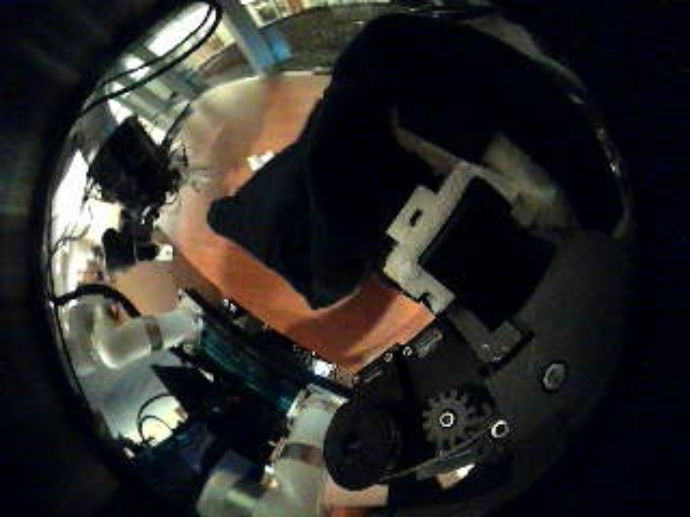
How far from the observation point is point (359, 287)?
0.811 feet

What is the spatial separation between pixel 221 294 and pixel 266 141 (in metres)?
1.274

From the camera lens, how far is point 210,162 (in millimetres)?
324

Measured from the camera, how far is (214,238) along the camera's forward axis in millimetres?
302

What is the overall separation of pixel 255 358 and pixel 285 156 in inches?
17.78

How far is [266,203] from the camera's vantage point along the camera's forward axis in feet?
0.843

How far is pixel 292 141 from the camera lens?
28.6 centimetres

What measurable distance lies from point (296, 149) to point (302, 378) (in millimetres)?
470

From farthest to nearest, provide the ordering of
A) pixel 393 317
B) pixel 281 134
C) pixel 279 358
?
1. pixel 279 358
2. pixel 281 134
3. pixel 393 317

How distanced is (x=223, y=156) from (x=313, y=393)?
2.007ft

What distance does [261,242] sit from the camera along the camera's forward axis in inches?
10.04

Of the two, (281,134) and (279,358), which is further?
(279,358)

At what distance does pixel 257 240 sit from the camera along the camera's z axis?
256mm

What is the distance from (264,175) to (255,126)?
195 mm

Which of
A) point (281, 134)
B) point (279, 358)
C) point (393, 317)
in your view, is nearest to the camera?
point (393, 317)

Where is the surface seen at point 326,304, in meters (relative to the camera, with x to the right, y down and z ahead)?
(-0.020, 0.079, 0.248)

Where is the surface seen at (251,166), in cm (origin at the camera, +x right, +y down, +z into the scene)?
(-17.6, -17.5, 27.7)

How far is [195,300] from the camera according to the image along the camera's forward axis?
368 mm

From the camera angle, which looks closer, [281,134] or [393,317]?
[393,317]

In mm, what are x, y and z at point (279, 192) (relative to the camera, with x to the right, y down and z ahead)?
(-101, -103, 253)

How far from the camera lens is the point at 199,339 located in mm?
348

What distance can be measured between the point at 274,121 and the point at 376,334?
492 millimetres

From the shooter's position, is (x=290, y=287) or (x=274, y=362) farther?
(x=274, y=362)
